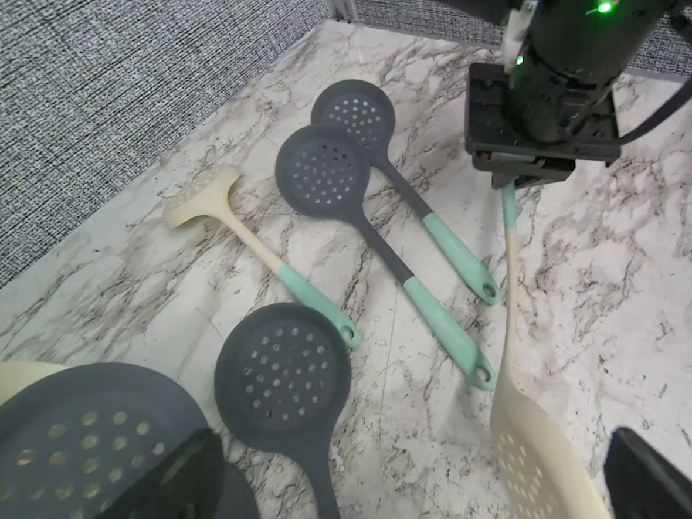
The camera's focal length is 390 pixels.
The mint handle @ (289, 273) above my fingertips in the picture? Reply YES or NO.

YES.

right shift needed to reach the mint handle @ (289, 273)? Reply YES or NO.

NO.

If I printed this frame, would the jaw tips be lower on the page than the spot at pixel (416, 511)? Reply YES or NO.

NO.

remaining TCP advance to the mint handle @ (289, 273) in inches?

9.8 in.

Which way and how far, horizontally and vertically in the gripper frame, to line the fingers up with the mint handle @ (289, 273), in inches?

Left 4.3 in, then down 4.7 in.

